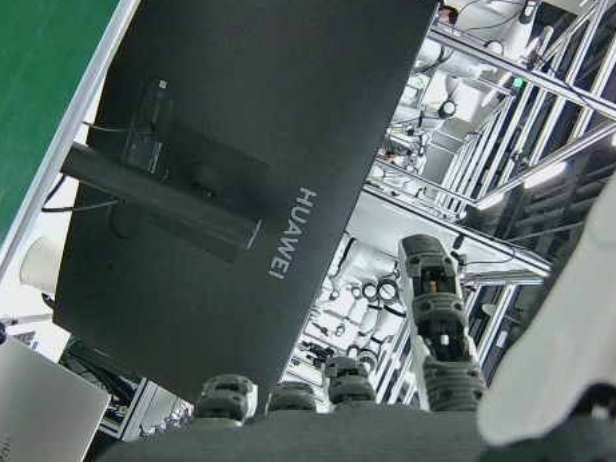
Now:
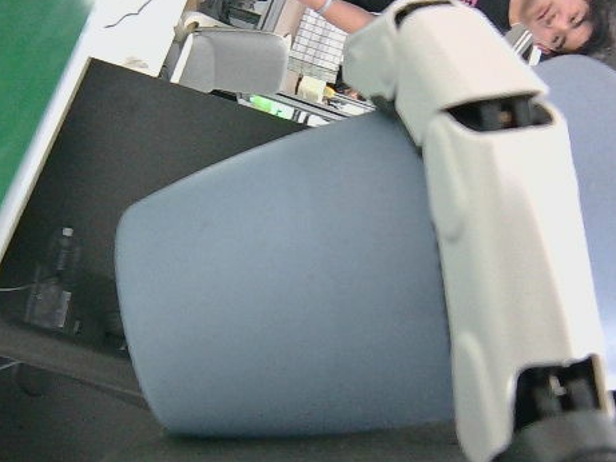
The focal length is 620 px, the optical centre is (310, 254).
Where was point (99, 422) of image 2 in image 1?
[180, 267]
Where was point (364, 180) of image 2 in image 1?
out of view
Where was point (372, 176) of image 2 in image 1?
out of view
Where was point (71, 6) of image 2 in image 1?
out of view
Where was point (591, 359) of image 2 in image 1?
on the gripper
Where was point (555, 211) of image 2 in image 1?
out of view
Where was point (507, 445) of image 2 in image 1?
on the gripper
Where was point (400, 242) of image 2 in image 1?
out of view
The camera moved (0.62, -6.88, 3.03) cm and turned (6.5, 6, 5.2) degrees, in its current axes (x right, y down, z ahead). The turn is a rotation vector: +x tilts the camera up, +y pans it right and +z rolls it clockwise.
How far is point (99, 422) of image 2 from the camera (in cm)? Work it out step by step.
Match in image 1: (180, 267)
Lens distortion: small
Without the rotation = (180, 267) rotated by (-6.5, -6, -5.2) degrees = (114, 354)
Shift in y = 354 - 422 = -68 px
Pixels from centre = 354 - 254 = 100 px
Depth = (focal length × move down - pixels from centre × move ahead) / shift = (620 × (-6.88) - 100 × 3.03) / (-68) = (-4265.6 - 303) / (-68) = -4568.6 / (-68) = 67.2 cm
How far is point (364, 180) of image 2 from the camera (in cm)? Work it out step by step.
Match in image 1: out of view, so can't triangulate
Estimated depth ≈ 10.8 cm
